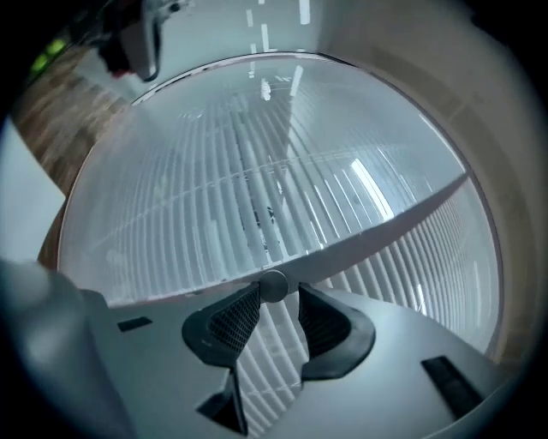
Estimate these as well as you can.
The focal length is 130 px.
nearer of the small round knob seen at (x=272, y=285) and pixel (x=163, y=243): small round knob seen at (x=272, y=285)
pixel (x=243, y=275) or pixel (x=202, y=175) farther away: pixel (x=202, y=175)
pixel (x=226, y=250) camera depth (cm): 15.2
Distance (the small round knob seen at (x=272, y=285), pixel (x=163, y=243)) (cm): 17.2
